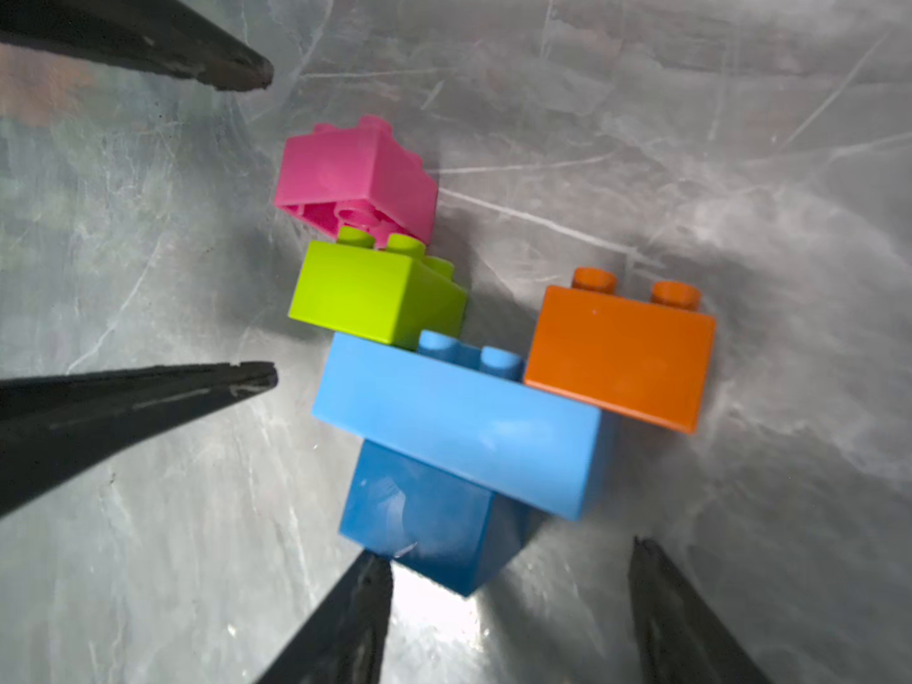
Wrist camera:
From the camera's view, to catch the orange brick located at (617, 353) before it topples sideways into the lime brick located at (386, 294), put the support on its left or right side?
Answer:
left
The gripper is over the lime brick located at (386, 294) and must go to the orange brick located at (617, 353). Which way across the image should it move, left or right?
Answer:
right
